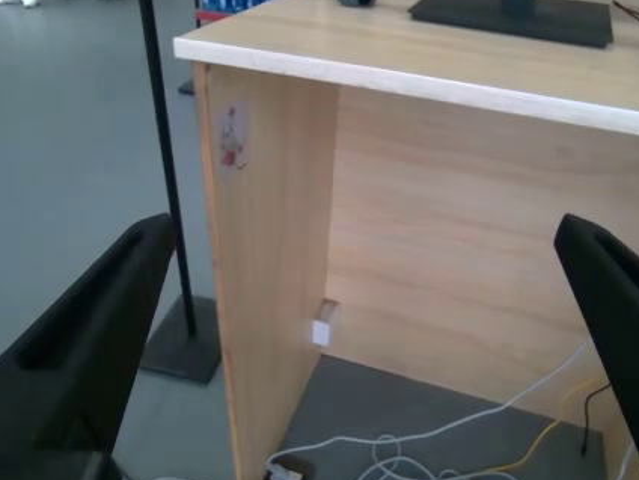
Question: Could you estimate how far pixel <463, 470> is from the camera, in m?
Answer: 1.049

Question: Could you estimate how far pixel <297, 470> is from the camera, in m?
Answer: 1.043

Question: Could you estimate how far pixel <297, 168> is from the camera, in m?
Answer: 0.769

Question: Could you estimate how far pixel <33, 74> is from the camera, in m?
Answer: 2.732

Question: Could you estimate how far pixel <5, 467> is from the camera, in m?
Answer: 0.063

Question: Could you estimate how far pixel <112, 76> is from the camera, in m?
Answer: 2.695

